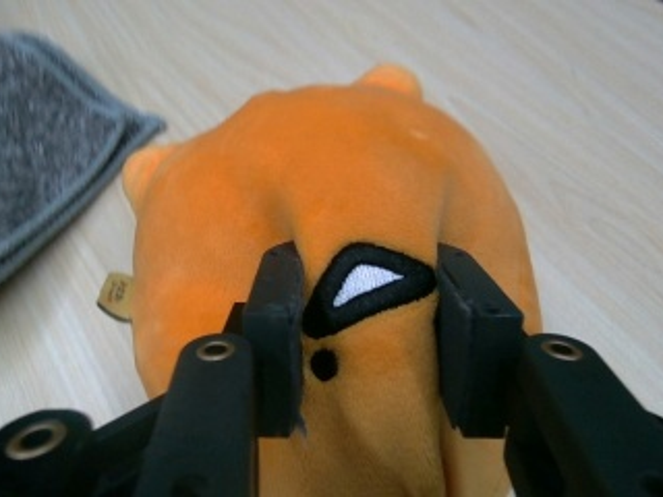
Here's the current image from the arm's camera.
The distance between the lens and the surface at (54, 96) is 22.2cm.
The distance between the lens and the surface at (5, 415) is 17.5cm.
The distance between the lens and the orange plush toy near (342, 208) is 9.4cm.
